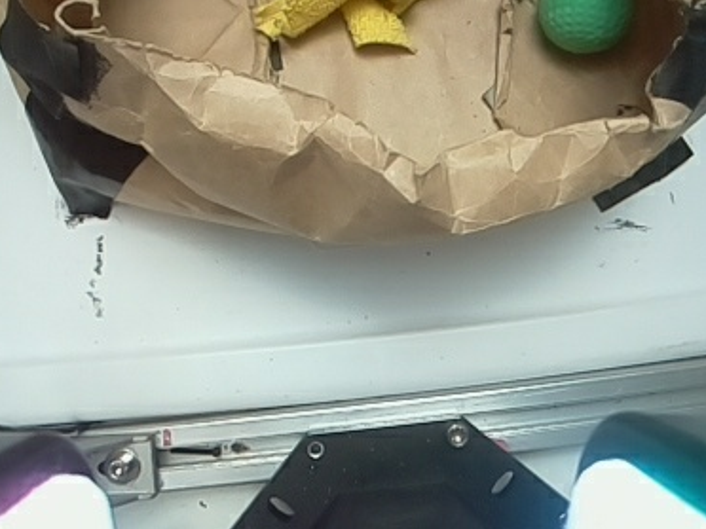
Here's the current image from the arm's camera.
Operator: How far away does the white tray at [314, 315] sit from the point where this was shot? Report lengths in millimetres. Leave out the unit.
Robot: 275
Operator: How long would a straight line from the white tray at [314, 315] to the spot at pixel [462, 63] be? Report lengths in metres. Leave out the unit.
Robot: 0.131
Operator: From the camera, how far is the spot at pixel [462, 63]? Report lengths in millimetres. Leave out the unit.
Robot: 282
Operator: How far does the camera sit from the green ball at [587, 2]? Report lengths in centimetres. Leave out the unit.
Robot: 25.4
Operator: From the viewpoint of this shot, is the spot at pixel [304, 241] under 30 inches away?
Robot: Yep
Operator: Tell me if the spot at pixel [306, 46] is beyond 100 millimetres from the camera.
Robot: Yep
